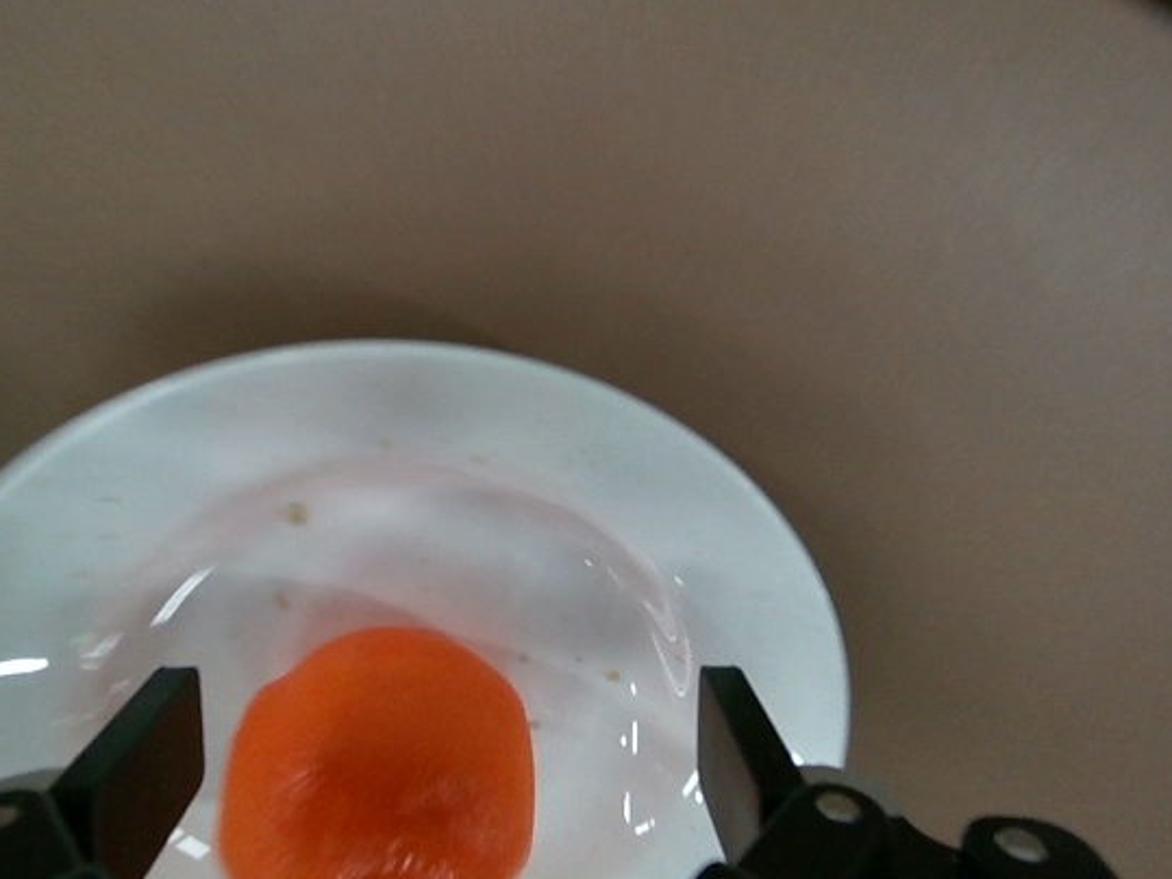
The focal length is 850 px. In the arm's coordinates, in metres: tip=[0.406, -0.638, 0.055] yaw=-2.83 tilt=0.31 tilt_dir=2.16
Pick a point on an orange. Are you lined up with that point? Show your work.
Orange: pixel (379, 760)
Spot straight below the gripper: (444, 536)
Offset right in the image ~ -0.016 m
Offset up in the image ~ -0.023 m
Image right, in the arm's axes = (cos(yaw), sin(yaw)) = (cos(-2.83), sin(-2.83)) = (-0.952, -0.307)
Image up, in the arm's axes = (-sin(yaw), cos(yaw)) = (0.307, -0.952)
Move = offset right * image right + offset up * image up = -0.016 * (-0.952, -0.307) + (-0.023) * (0.307, -0.952) = (0.008, 0.027) m
New position = tip + move = (0.406, -0.638) + (0.008, 0.027) = (0.414, -0.611) m
Length of the move = sqrt(0.008**2 + 0.027**2) = 0.028 m
Lined up (within 0.02 m)? 0.028 >= 0.02, so no
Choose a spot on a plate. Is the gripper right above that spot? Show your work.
Plate: pixel (259, 508)
Spot straight below the gripper: (444, 536)
Offset right in the image ~ -0.044 m
Offset up in the image ~ 0.012 m
Image right, in the arm's axes = (cos(yaw), sin(yaw)) = (cos(-2.83), sin(-2.83)) = (-0.952, -0.307)
Image up, in the arm's axes = (-sin(yaw), cos(yaw)) = (0.307, -0.952)
Move = offset right * image right + offset up * image up = -0.044 * (-0.952, -0.307) + 0.012 * (0.307, -0.952) = (0.046, 0.002) m
New position = tip + move = (0.406, -0.638) + (0.046, 0.002) = (0.452, -0.636) m
Length of the move = sqrt(0.046**2 + 0.002**2) = 0.046 m
Lined up (within 0.02 m)? 0.046 >= 0.02, so no
